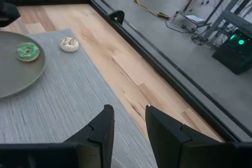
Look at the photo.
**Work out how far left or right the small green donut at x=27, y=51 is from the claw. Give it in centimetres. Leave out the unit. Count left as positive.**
21.1

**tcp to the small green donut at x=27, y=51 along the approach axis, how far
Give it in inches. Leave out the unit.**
9.8

